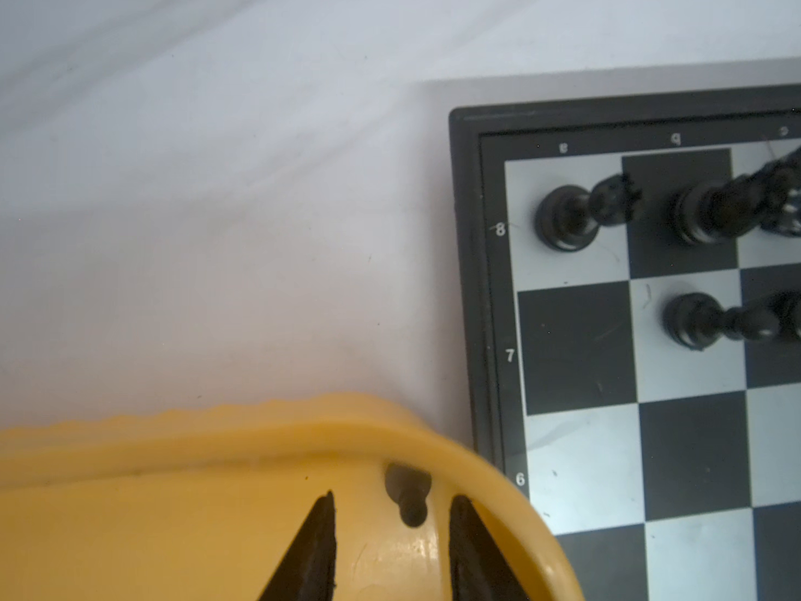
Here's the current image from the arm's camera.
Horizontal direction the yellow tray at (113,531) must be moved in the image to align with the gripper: right.
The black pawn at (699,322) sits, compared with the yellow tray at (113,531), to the right in the photo.
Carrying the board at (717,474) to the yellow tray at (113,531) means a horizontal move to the left in the frame.
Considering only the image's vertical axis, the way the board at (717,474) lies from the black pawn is down.
